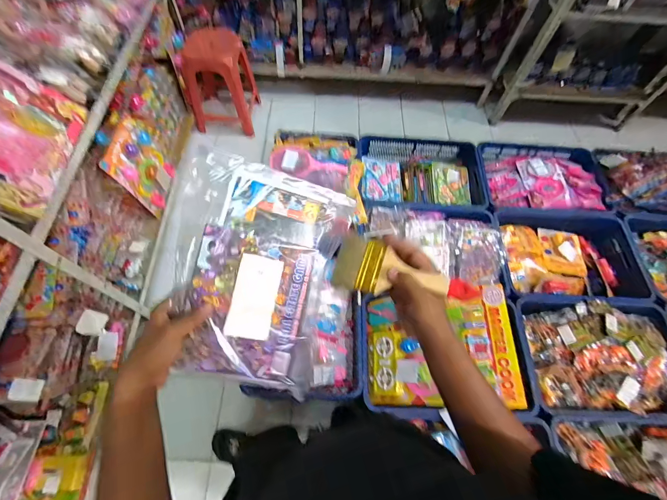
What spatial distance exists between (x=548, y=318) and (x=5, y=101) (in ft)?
6.319

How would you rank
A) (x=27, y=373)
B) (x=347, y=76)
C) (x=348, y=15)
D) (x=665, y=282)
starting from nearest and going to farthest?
(x=27, y=373) → (x=665, y=282) → (x=348, y=15) → (x=347, y=76)

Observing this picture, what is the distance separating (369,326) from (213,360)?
0.815 metres

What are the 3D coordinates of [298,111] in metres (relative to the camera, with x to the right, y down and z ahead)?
(-0.237, -0.950, 2.177)

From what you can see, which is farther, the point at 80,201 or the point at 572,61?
the point at 572,61

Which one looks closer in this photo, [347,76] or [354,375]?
[354,375]

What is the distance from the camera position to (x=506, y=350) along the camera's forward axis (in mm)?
966

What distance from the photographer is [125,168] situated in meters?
1.327

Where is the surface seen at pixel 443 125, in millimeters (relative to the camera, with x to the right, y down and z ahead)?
(772, -870, 2234)

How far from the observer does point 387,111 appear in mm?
2206

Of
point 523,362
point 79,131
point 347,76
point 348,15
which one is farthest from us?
point 347,76

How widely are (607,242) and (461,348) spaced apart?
4.996ft

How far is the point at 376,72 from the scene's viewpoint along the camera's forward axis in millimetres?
2091

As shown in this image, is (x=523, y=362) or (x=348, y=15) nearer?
(x=523, y=362)

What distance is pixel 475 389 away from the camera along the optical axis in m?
0.404

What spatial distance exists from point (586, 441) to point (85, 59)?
2.213 metres

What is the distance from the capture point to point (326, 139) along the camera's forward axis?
5.305 feet

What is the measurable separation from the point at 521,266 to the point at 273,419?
1.279m

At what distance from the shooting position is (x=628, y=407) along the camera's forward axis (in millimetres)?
1093

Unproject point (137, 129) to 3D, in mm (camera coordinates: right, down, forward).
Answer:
(-866, -529, 1405)

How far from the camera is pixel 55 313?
1.016 metres

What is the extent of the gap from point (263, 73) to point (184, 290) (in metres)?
2.034

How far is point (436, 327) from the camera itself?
414 millimetres
